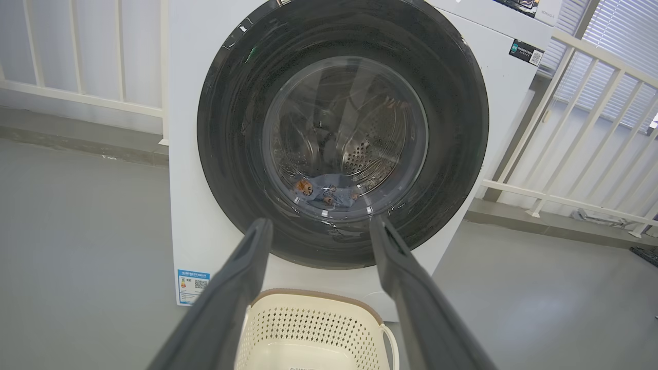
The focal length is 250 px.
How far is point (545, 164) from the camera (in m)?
1.182
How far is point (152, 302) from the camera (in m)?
0.560
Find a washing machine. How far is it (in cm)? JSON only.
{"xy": [343, 99], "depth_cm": 42.5}
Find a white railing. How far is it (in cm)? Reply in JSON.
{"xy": [547, 194], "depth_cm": 118.9}
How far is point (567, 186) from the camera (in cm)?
122.2
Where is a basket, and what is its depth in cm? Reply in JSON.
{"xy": [311, 330], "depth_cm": 54.9}
